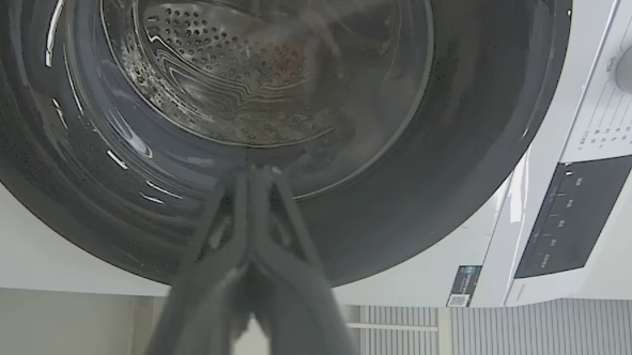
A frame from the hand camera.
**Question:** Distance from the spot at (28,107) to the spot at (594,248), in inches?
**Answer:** Approx. 24.4 inches.

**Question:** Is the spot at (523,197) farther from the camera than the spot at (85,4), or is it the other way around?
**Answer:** The spot at (523,197).

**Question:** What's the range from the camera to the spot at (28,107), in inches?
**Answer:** Approx. 16.8 inches.

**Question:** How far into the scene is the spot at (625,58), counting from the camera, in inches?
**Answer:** Approx. 18.2 inches.

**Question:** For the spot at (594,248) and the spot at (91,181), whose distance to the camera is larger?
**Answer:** The spot at (594,248).

